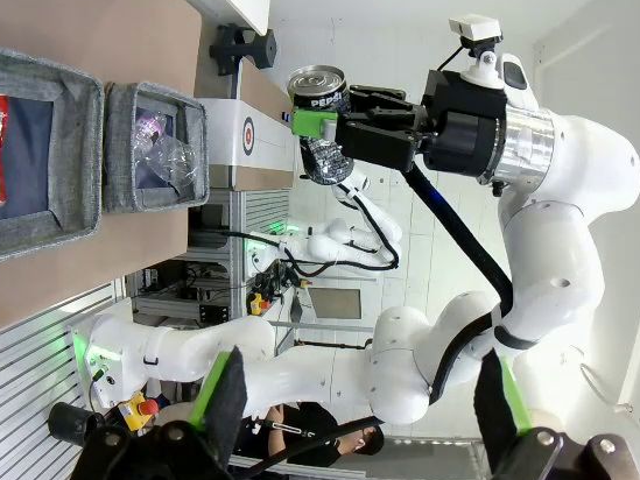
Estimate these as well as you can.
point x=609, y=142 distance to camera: 34.2 centimetres.
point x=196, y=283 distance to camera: 247.8 centimetres.
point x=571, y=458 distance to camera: 8.5 centimetres.
